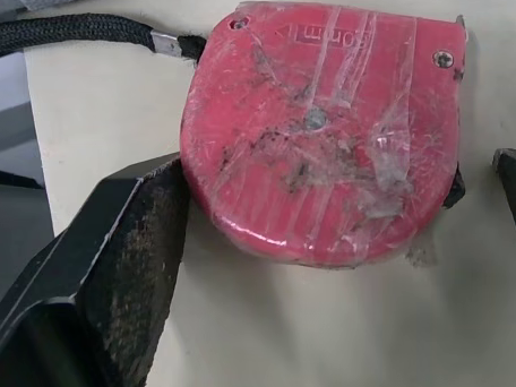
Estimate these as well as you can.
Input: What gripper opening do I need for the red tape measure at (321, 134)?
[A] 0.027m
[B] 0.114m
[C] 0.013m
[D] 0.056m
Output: [D] 0.056m
